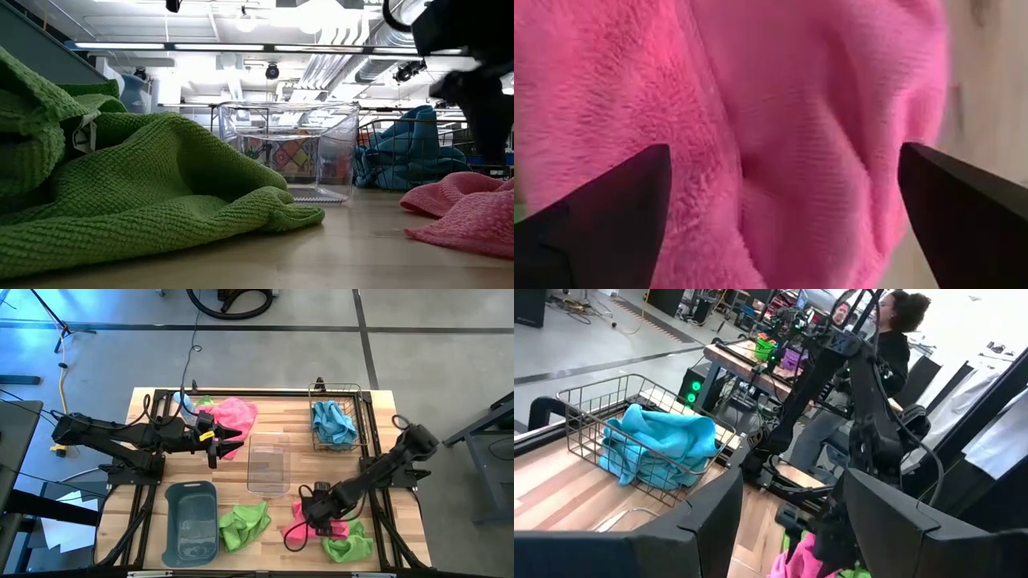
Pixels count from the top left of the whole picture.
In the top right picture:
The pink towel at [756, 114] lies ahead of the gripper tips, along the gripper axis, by 3 cm.
